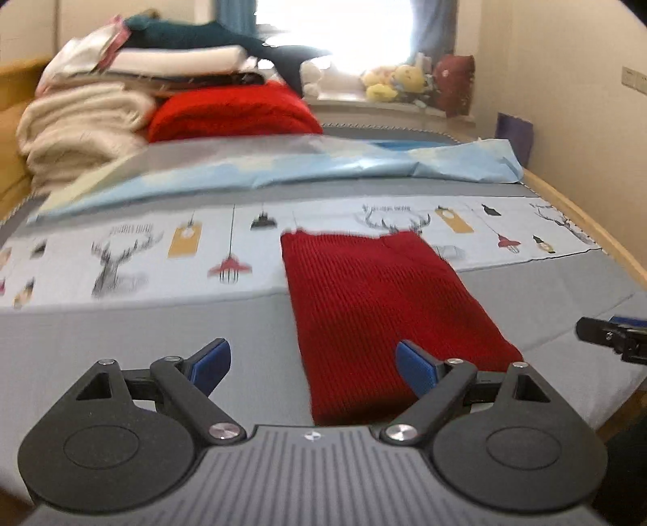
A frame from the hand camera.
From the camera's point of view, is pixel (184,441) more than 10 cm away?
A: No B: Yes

A

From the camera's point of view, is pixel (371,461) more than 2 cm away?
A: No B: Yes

B

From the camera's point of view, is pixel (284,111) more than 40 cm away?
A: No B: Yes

B

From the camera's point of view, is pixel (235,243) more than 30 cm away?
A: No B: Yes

B

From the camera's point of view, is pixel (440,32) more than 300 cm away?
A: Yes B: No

B

